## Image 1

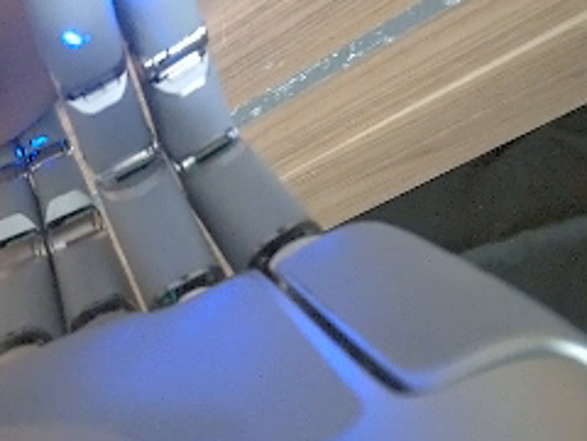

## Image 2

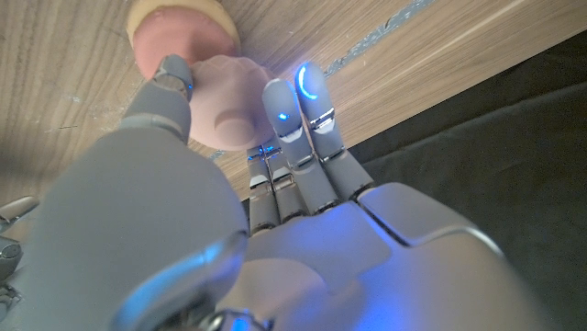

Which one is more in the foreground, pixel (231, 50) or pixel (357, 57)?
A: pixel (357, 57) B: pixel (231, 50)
B
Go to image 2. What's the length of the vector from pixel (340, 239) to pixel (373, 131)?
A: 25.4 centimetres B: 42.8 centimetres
B
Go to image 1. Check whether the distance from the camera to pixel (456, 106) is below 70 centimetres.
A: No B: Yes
B
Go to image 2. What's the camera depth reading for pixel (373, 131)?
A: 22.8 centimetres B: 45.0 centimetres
B
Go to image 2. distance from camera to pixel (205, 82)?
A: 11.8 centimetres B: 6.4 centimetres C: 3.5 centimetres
A
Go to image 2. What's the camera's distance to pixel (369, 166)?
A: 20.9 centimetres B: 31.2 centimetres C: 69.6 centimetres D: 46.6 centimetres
D
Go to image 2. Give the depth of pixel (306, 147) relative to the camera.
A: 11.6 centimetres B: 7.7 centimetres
A
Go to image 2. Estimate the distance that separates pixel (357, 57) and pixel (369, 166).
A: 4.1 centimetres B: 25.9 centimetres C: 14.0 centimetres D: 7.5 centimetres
B
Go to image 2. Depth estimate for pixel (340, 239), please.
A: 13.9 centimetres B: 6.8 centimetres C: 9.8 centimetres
B
